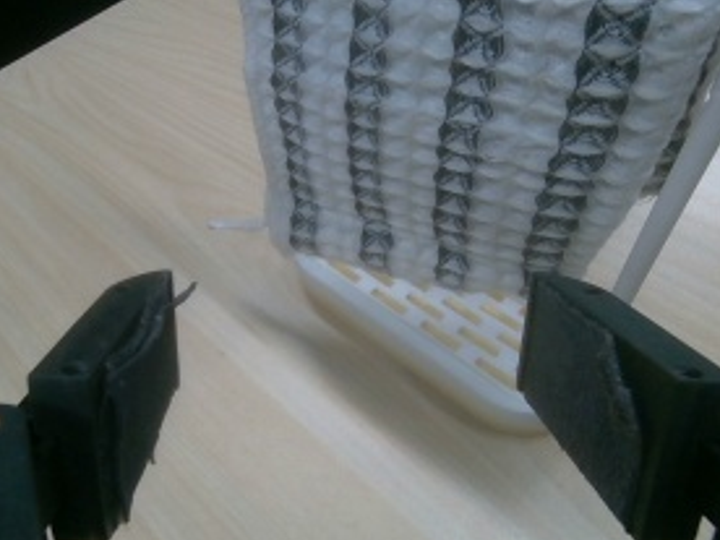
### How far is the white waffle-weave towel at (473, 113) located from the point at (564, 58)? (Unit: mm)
Around 31 millimetres.

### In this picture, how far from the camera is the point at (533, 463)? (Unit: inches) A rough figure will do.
Around 10 inches.

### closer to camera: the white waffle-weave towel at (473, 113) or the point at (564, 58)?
The point at (564, 58).

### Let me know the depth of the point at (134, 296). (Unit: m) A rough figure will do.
Around 0.08 metres.

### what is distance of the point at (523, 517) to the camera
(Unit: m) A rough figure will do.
Around 0.24 metres.

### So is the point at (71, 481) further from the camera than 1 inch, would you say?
Yep.

